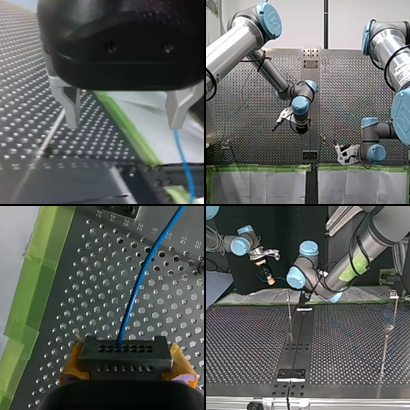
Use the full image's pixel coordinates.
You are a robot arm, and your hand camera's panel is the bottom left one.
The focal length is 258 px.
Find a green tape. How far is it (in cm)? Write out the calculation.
Location: (43, 252)
Edges: (12, 303), (43, 313)
Span in the image = √((43 − 12)² + (313 − 303)²) = 33 px
Physical span ≈ 5.0 cm
Distance from the camera = focal length × physical span / span in the image = 258 × 5.0 / 33 = 39.1 cm
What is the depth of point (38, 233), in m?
0.37
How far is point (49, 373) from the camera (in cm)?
38.2
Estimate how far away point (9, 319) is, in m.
0.39
